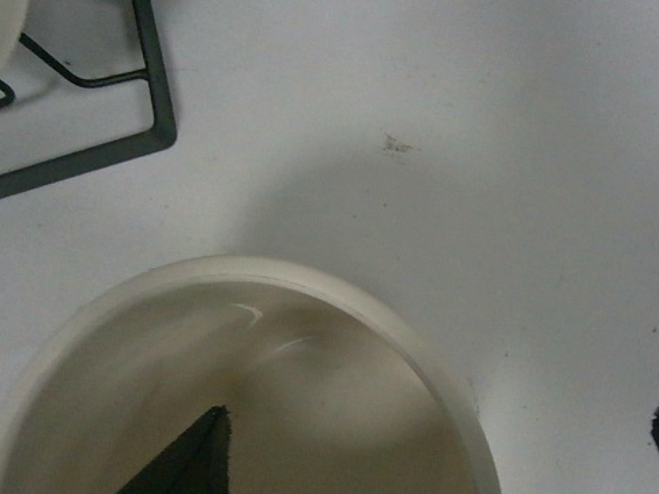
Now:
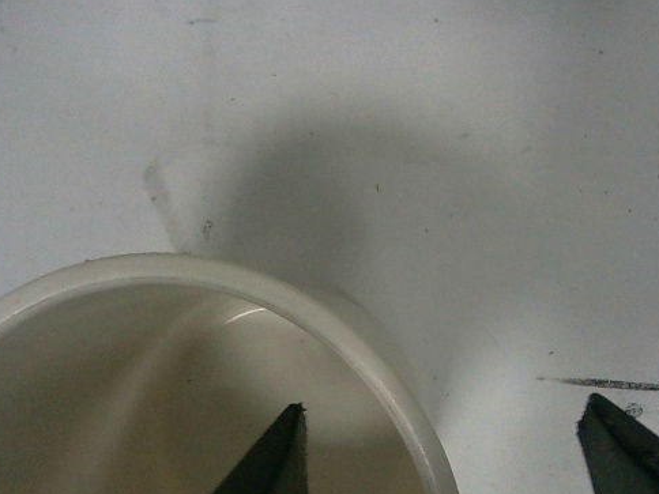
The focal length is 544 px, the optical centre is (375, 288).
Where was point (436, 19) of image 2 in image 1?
[40, 224]
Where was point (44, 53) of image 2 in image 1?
out of view
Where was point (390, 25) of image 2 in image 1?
[7, 239]
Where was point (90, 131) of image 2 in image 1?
out of view
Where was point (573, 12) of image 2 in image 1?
[138, 184]
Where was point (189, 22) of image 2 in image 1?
out of view
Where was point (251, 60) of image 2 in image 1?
out of view
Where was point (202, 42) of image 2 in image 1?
out of view
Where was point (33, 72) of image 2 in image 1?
out of view
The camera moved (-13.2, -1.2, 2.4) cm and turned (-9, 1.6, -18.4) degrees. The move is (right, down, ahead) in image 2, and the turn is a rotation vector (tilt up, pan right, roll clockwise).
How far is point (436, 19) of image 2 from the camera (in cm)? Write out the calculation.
In image 1: (40, 224)
Lens distortion: small
Without the rotation = (40, 224) rotated by (9, -1.6, 18.4) degrees = (56, 21)
Shift in x = 56 - 436 = -380 px
Pixels from centre = 56 - 375 = -319 px
Depth = (focal length × move right - pixels from centre × move ahead) / shift = (544 × (-13.2) - (-319) × 2.4) / (-380) = (-7180.8 - (-765.6)) / (-380) = -6415.2 / (-380) = 16.9 cm
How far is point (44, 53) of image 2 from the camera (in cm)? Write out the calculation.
In image 1: out of view, so can't triangulate
Depth ≈ 17.5 cm
